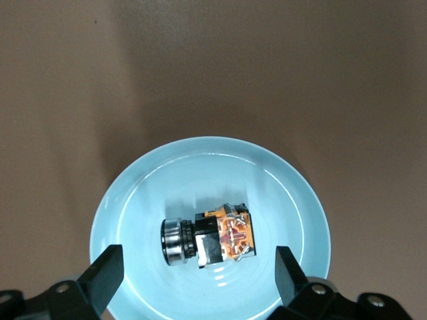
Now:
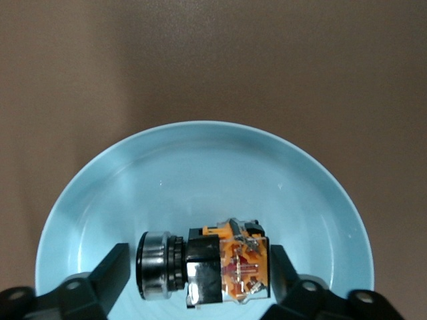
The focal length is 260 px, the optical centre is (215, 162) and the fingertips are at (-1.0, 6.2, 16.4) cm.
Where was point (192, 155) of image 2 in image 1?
[193, 160]
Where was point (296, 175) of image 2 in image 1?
[270, 169]
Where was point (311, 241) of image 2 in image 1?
[286, 217]
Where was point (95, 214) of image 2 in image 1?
[127, 207]
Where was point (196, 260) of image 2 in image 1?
[202, 234]
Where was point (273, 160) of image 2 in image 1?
[253, 160]
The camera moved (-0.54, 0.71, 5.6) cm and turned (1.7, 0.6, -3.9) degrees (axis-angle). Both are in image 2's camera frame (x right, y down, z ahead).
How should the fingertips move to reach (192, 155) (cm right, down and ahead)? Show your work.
In image 1: (193, 160)
Lens distortion: small
Without the rotation = (193, 160) rotated by (-1.7, -0.6, 3.9) degrees = (190, 166)
Parallax in y = 166 - 155 = 11 px
Pixels from centre = 166 - 162 = 4 px
Depth = (focal length * move down - pixels from centre * move ahead) / parallax = (260 * 0.71 - 4 * 5.6) / 11 = (184.6 - 22.4) / 11 = 162.2 / 11 = 14.7 cm
Right of the camera = (x - centre x) * depth / focal length = (192 - 215) * 14.7 / 260 = -1.3 cm
Down from the camera = (y - centre y) * depth / focal length = (155 - 162) * 14.7 / 260 = -0.4 cm
From the fingertips = (right, down, depth) - fingertips = (-1.3, -0.4, 14.7) - (-1.0, 6.2, 16.4) = (-0.3, -6.6, -1.7) cm
Would closing now pinch that exact spot? no
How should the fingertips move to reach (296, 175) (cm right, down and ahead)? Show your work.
In image 1: (270, 169)
Lens distortion: small
Without the rotation = (270, 169) rotated by (-1.7, -0.6, 3.9) degrees = (266, 180)
Parallax in x = 266 - 296 = -30 px
Pixels from centre = 266 - 215 = 51 px
Depth = (focal length * move right - pixels from centre * move ahead) / parallax = (260 * (-0.54) - 51 * 5.6) / (-30) = (-140.4 - 285.6) / (-30) = -426 / (-30) = 14.2 cm
Right of the camera = (x - centre x) * depth / focal length = (296 - 215) * 14.2 / 260 = 4.4 cm
Down from the camera = (y - centre y) * depth / focal length = (175 - 162) * 14.2 / 260 = 0.7 cm
From the fingertips = (right, down, depth) - fingertips = (4.4, 0.7, 14.2) - (-1.0, 6.2, 16.4) = (5.4, -5.5, -2.2) cm
Would closing now pinch that exact spot? no
